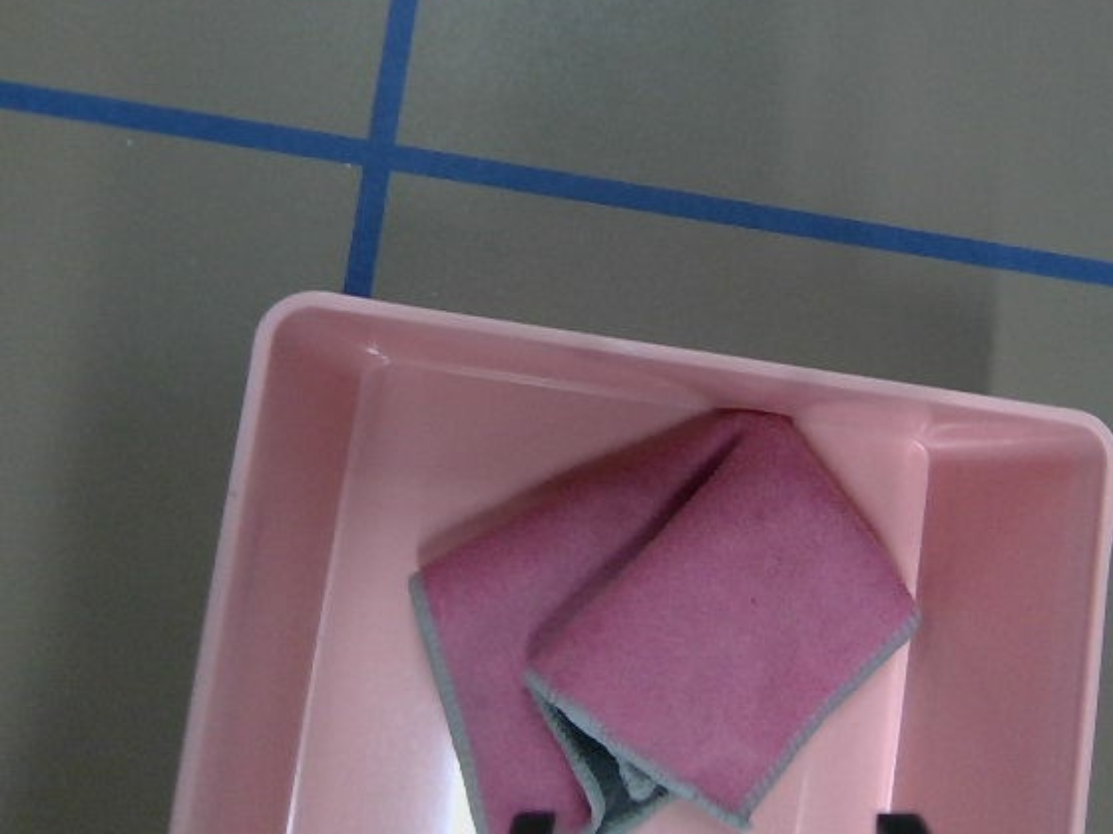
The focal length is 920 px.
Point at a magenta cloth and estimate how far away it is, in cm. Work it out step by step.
Location: (640, 643)
Opposite edges: (455, 736), (883, 552)
Size in the image = √((883 - 455)² + (736 - 552)²) = 466 px
Real size ≈ 16.8 cm
Distance from the camera = focal length · real size / size in the image = 920 · 16.8 / 466 = 33.2 cm
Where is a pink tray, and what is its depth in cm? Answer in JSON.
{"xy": [395, 420], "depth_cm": 33.9}
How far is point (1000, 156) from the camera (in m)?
0.379
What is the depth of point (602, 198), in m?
0.358
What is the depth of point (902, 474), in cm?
36.1
